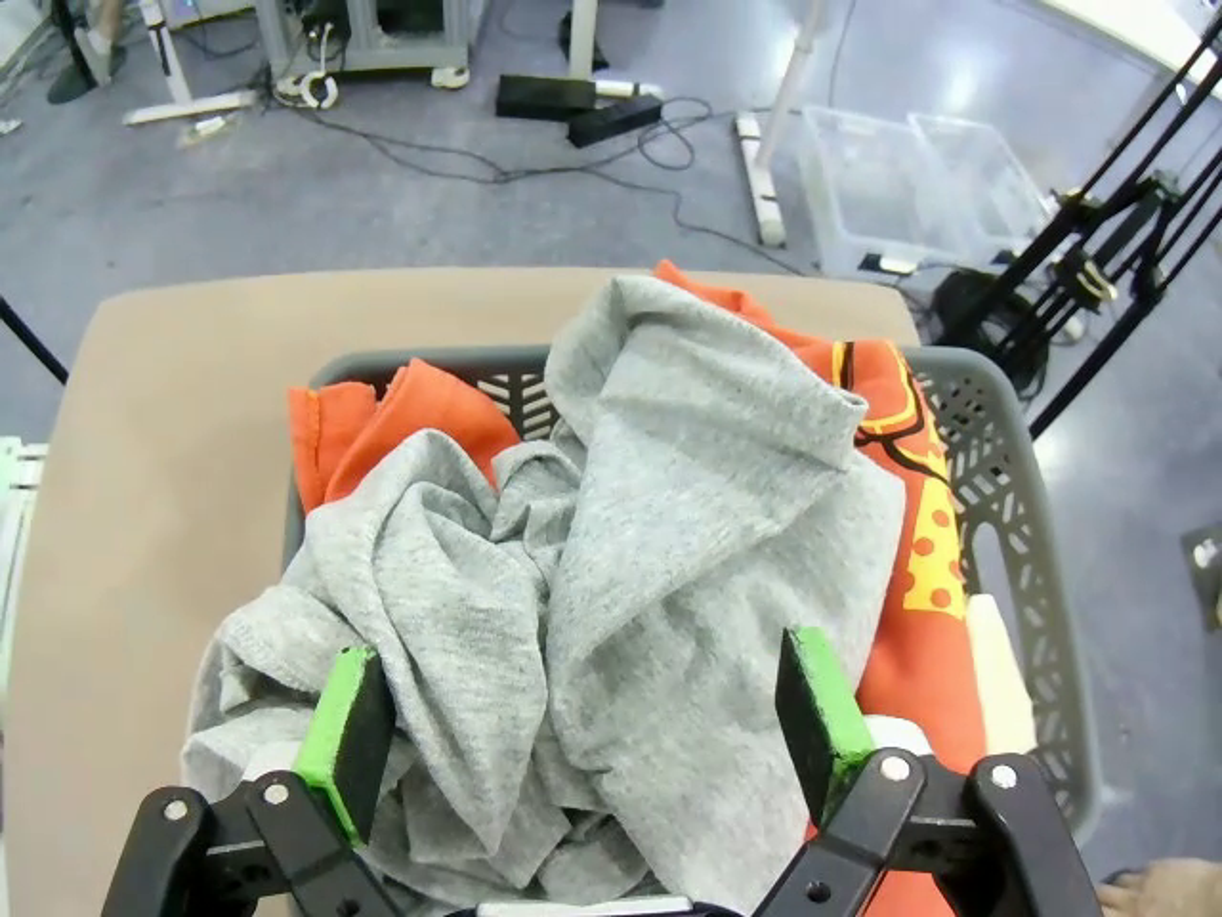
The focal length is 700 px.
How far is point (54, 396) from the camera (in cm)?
129.3
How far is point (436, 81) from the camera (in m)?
1.741
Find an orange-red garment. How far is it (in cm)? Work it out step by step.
Position in the image: (340, 428)
Edges: (293, 445), (503, 415)
Size in the image = √((503 - 293)² + (445 - 415)²) = 212 px
True size ≈ 7.8 cm
Depth = focal length × true size / size in the image = 700 × 7.8 / 212 = 25.8 cm
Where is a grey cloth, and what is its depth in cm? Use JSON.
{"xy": [575, 621], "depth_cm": 15.8}
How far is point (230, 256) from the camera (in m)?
1.476
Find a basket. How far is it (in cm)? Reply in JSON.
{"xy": [995, 472], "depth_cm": 29.0}
